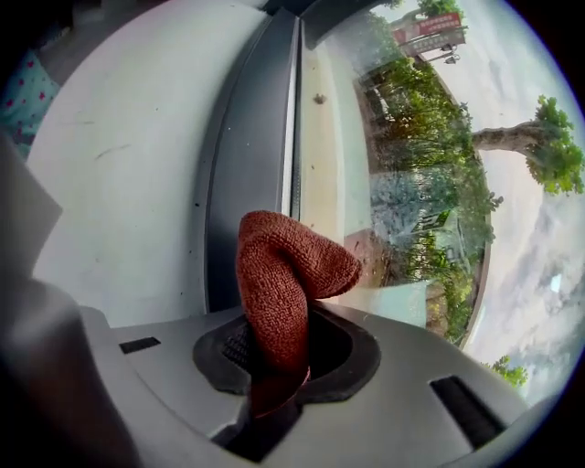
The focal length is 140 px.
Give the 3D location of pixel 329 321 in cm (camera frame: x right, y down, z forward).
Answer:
(2.1, 5.0, 6.9)

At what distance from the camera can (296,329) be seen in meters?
0.071

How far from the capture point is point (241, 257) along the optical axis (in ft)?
0.257

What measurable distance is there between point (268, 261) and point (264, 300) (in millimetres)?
22

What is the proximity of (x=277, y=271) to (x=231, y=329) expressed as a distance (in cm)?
4.1

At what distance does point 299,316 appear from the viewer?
74 millimetres

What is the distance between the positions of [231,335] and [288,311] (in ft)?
0.108

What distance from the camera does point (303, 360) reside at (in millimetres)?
68

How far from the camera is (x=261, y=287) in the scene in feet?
0.246

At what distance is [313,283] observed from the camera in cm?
8.1

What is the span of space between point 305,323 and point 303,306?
0.011 meters

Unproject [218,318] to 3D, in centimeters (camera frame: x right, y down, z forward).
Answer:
(-4.3, 5.2, 6.9)

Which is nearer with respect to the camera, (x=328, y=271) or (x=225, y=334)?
(x=225, y=334)

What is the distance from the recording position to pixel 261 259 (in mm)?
79

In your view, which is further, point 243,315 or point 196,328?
point 243,315

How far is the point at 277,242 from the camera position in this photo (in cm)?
7.8

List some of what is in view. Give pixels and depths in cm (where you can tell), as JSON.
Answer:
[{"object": "glass", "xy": [402, 175]}, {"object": "cloth", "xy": [285, 275], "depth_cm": 7.9}]
